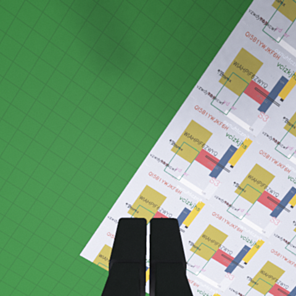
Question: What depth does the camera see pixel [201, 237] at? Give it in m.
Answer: 0.202 m

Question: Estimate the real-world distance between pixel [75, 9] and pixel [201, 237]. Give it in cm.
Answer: 17.3 cm

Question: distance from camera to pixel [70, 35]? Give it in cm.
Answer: 17.2 cm

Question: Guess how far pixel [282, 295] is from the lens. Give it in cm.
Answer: 21.3 cm

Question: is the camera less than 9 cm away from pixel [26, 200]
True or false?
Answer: False

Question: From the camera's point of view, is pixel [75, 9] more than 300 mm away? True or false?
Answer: False

